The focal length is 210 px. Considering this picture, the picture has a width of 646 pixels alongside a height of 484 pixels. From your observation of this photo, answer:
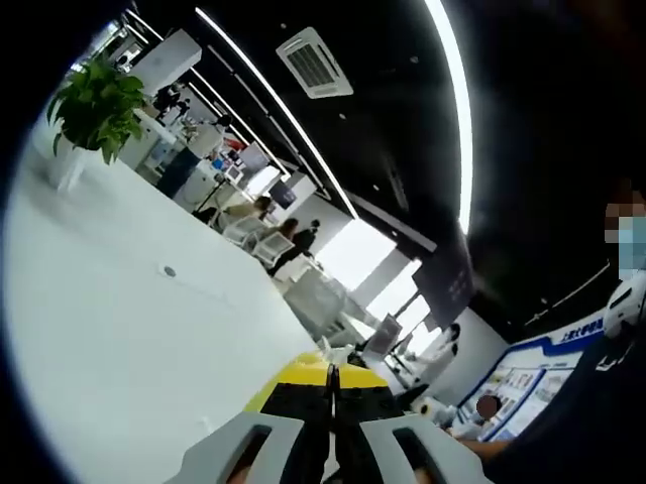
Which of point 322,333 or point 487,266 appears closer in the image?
point 322,333

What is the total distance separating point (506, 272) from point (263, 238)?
3.87 meters

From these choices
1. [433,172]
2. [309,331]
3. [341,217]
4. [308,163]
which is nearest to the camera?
[309,331]

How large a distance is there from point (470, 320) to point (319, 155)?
15.828ft

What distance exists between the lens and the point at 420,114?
1746 millimetres

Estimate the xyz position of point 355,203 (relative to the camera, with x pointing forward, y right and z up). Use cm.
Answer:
(536.7, 57.2, 154.9)

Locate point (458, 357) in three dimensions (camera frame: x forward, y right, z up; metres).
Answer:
(3.539, 2.568, -1.938)

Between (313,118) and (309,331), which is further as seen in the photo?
(313,118)

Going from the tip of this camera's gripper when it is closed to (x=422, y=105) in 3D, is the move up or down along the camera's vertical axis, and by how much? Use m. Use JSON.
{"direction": "up", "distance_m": 1.672}

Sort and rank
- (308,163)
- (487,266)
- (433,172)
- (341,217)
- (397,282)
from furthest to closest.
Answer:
(341,217) > (308,163) > (397,282) > (487,266) > (433,172)

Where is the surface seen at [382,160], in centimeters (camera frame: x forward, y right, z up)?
(317.2, 79.5, 168.4)

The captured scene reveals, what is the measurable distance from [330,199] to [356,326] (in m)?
4.81

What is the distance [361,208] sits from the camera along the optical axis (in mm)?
5618

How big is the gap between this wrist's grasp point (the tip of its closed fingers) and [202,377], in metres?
0.34

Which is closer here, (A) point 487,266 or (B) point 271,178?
(A) point 487,266

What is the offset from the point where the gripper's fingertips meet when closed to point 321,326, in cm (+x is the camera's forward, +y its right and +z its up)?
(153.6, -9.5, -45.4)

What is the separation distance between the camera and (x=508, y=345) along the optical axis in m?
3.16

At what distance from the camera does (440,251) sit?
2.774ft

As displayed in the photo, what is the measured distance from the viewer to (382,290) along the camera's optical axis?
199.80 inches

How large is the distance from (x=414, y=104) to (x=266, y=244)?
8.806ft

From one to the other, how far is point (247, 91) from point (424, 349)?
6.89 metres

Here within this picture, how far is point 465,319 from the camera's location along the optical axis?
3905 mm

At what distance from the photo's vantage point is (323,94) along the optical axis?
194.2 centimetres

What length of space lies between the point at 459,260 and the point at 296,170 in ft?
20.72

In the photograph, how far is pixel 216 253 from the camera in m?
0.84

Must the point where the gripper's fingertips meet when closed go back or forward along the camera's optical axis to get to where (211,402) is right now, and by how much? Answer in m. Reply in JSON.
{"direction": "forward", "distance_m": 0.146}

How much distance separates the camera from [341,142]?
344.9 cm
